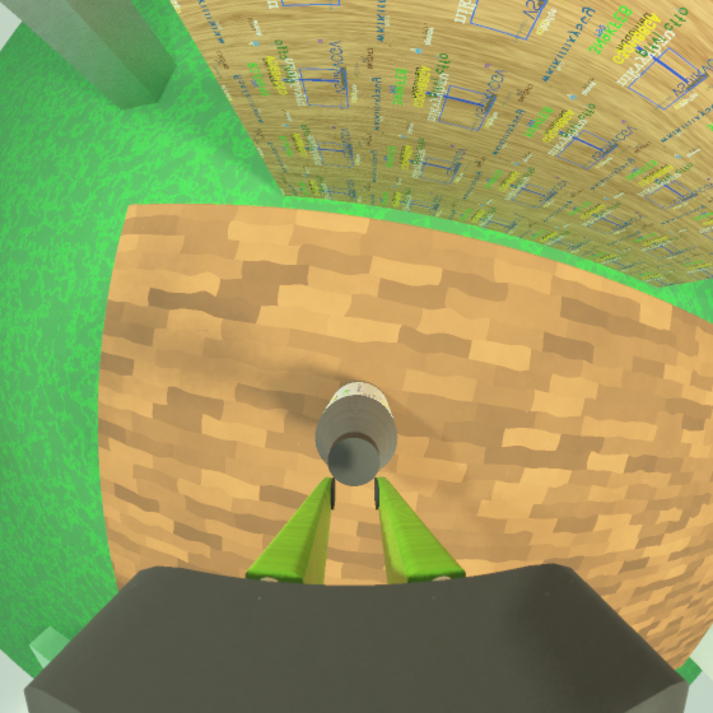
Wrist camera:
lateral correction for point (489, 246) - right
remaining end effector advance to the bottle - 2.9 centimeters
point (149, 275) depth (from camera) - 35.1 centimeters
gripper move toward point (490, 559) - 17.2 centimeters right, then 19.4 centimeters down, then 19.3 centimeters forward
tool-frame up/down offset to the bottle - 1.3 centimeters up
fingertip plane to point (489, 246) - 18.2 centimeters
